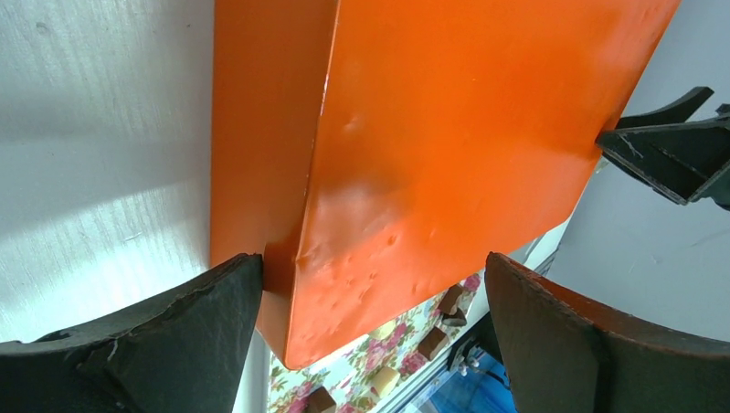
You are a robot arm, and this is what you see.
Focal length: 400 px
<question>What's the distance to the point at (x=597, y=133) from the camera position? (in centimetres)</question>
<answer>31.7 cm, roughly.</answer>
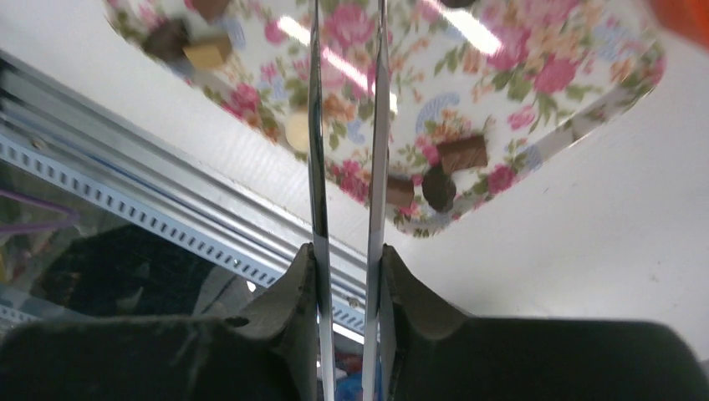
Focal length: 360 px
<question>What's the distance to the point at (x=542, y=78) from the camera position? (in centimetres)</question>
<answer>23.7 cm, roughly.</answer>
